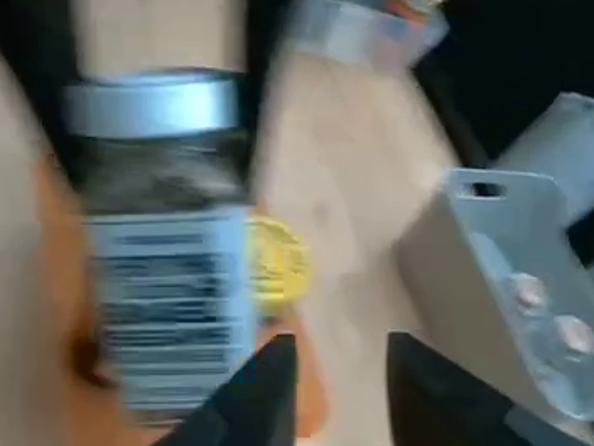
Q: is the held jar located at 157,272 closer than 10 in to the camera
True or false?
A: True
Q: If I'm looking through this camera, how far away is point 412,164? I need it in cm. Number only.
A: 54.0
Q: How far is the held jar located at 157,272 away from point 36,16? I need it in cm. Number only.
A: 7.1
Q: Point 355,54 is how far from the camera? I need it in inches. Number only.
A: 23.0
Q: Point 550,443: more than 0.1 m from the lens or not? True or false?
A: False
